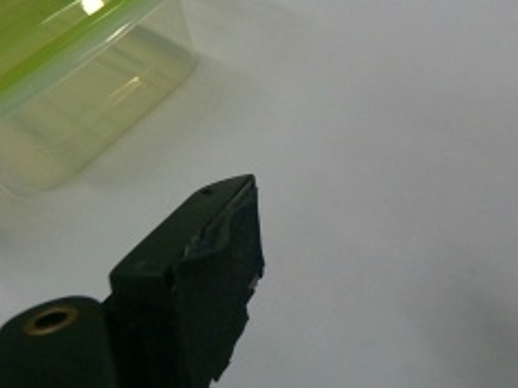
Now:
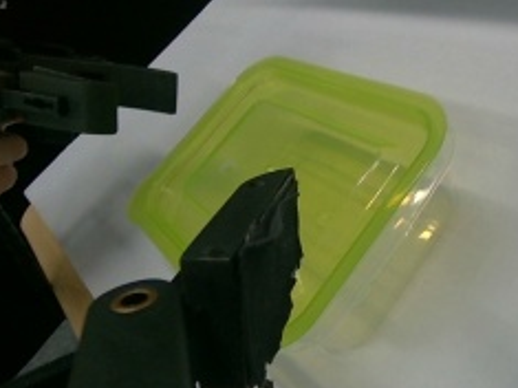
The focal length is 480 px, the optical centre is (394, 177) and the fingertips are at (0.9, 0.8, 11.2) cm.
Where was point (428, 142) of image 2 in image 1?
out of view
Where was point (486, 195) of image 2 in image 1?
[227, 62]
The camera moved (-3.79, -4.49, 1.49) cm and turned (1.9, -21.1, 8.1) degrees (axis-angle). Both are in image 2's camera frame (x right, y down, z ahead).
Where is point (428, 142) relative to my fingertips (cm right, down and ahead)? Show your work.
In image 1: out of view, so can't triangulate
Estimated depth ≈ 17.0 cm
Right of the camera = (x - centre x) · depth / focal length = (428 - 394) · 17.0 / 480 = 1.2 cm
Down from the camera = (y - centre y) · depth / focal length = (142 - 177) · 17.0 / 480 = -1.2 cm
From the fingertips = (right, down, depth) - fingertips = (1.2, -1.2, 17.0) - (0.9, 0.8, 11.2) = (0.3, -2.0, 5.8) cm
Between the fingers? no
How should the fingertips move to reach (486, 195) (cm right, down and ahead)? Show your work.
In image 1: (227, 62)
Lens distortion: small
Without the rotation = (227, 62) rotated by (-1.9, 21.1, -8.1) degrees = (398, 96)
Disparity in y = 96 - 195 = -99 px
Pixels from centre = 96 - 177 = -81 px
Depth = (focal length · move down - pixels from centre · move ahead) / disparity = (480 · (-4.49) - (-81) · 1.49) / (-99) = (-2155.2 - (-120.69)) / (-99) = -2034.51 / (-99) = 20.6 cm
Right of the camera = (x - centre x) · depth / focal length = (486 - 394) · 20.6 / 480 = 3.9 cm
Down from the camera = (y - centre y) · depth / focal length = (195 - 177) · 20.6 / 480 = 0.8 cm
From the fingertips = (right, down, depth) - fingertips = (3.9, 0.8, 20.6) - (0.9, 0.8, 11.2) = (3.0, 0.0, 9.4) cm
Between the fingers? no
